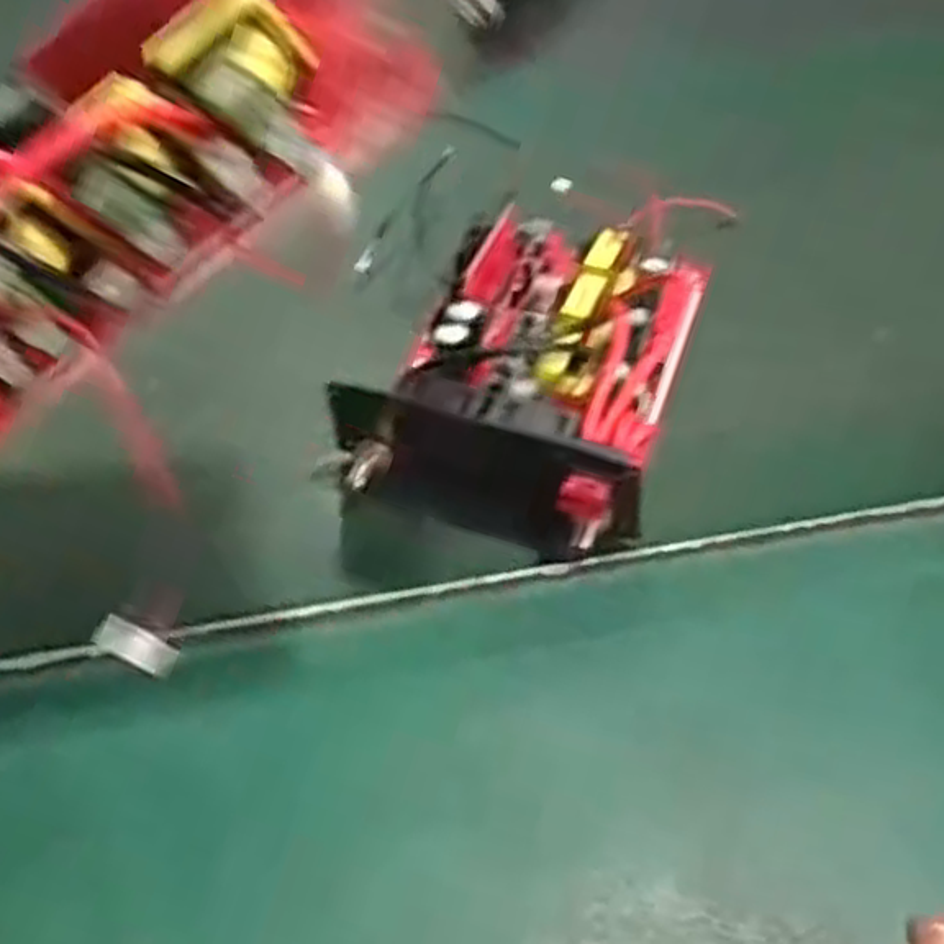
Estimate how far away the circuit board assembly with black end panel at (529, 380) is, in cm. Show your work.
Opposite edges: (347, 496), (734, 212)
True size: about 23.1 cm
Size in the image = sqrt((734 - 347)^2 + (496 - 212)^2) = 480 px
Focal length: about 1140 px
Distance = focal length * true size / size in the image = 1140 * 23.1 / 480 = 54.9 cm
